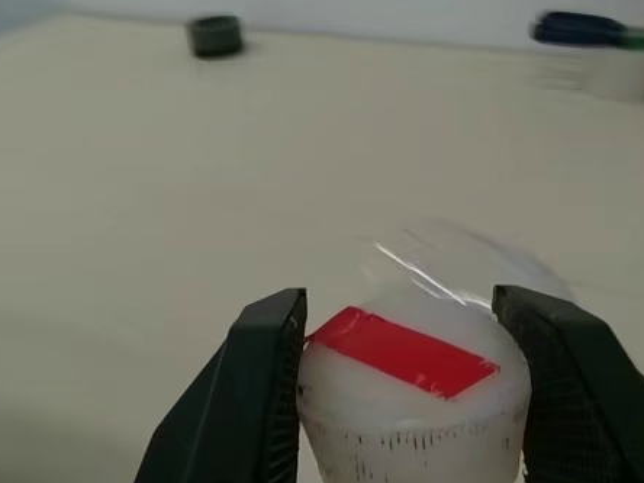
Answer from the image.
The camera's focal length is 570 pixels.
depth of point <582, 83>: 50.4 cm
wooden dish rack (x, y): not in the image
